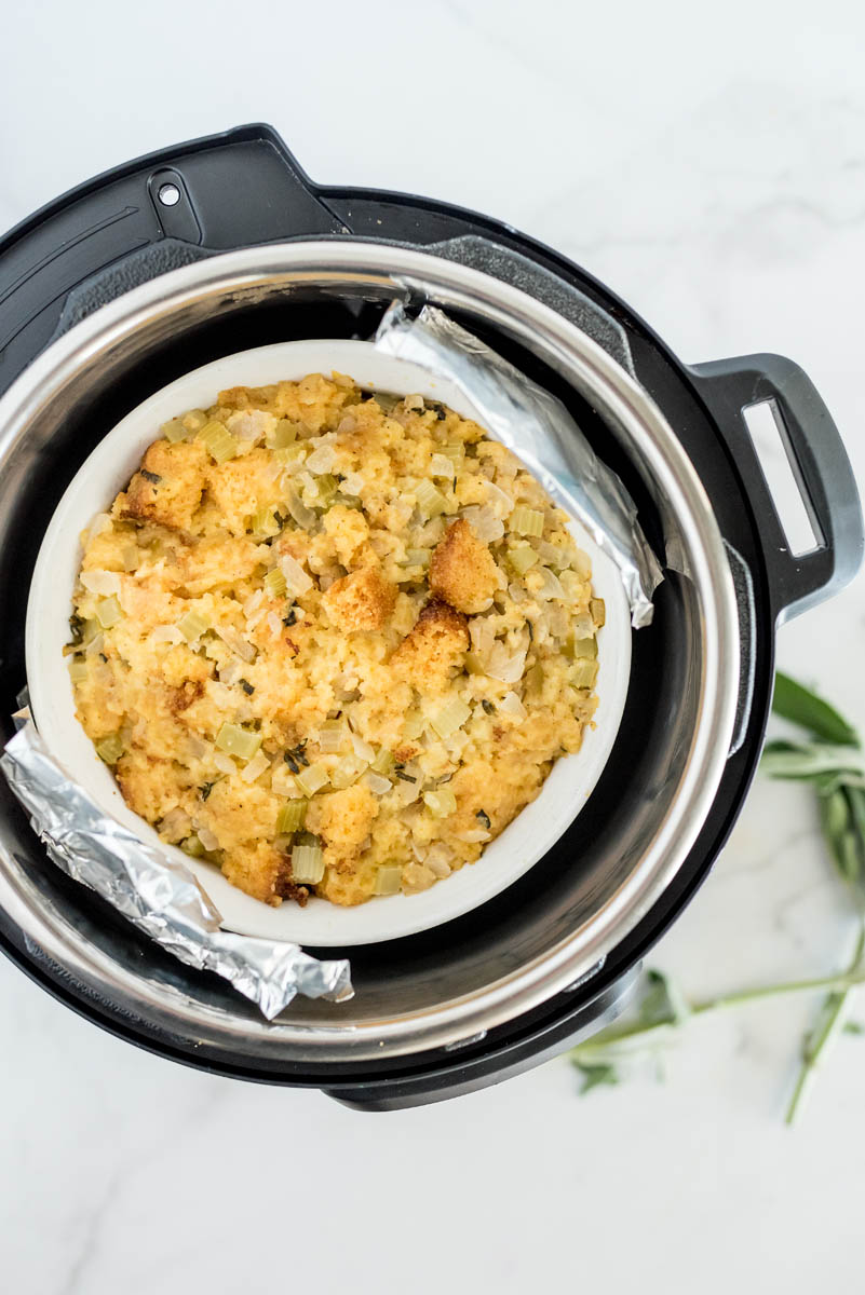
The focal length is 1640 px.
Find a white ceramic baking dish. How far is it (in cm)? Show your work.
Pixel: (104, 785)
Edge pixels: (93, 453), (513, 878)
Apparent span = √((513 − 93)² + (878 − 453)²) = 598 px
True span ≈ 19.1 cm
Distance from the camera = focal length × true span ÷ apparent span = 1640 × 19.1 ÷ 598 = 52.4 cm
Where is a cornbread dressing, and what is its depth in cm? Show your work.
Pixel: (330, 641)
Edge pixels: (90, 529), (576, 750)
Apparent span = √((576 − 90)² + (750 − 529)²) = 534 px
True span ≈ 17.0 cm
Distance from the camera = focal length × true span ÷ apparent span = 1640 × 17.0 ÷ 534 = 52.2 cm
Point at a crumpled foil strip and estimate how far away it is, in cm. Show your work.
Pixel: (534, 439)
Edge pixels: (399, 302), (661, 578)
Apparent span = √((661 − 399)² + (578 − 302)²) = 381 px
True span ≈ 11.5 cm
Distance from the camera = focal length × true span ÷ apparent span = 1640 × 11.5 ÷ 381 = 49.5 cm
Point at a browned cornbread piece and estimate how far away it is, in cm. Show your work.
Pixel: (463, 570)
Edge pixels: (455, 522), (472, 614)
Apparent span = √((472 − 455)² + (614 − 522)²) = 94 px
True span ≈ 2.9 cm
Distance from the camera = focal length × true span ÷ apparent span = 1640 × 2.9 ÷ 94 = 50.6 cm
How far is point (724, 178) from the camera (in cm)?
60.8
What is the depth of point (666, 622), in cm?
52.2
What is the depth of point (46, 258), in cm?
50.7
